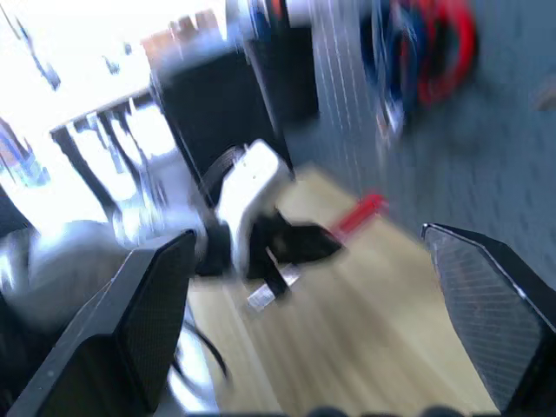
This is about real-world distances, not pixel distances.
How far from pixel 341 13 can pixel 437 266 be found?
0.34 meters

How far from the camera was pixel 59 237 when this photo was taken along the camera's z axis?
0.889 ft

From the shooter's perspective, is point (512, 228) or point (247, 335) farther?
point (247, 335)

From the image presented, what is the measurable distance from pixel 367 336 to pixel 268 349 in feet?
0.32

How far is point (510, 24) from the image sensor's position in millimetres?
215

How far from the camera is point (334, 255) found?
1.079ft

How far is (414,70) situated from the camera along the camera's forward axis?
287 mm

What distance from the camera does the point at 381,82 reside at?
1.116 ft

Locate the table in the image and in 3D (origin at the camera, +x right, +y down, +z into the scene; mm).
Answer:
(383, 321), at (105, 110, 330)

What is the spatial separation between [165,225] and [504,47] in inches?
11.23

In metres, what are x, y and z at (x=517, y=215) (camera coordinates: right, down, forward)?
(0.199, 0.006, 0.278)

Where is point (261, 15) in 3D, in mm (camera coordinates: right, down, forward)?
(-14, -194, 338)

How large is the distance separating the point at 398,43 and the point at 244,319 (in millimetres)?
309

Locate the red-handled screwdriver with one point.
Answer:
(356, 215)

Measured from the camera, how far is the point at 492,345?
2.86 inches

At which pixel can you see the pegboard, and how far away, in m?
(503,130), 0.253 m

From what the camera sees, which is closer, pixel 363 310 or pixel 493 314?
pixel 493 314

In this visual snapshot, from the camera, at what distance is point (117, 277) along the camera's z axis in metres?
0.07

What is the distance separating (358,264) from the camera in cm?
38.8

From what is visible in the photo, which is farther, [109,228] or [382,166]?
[382,166]
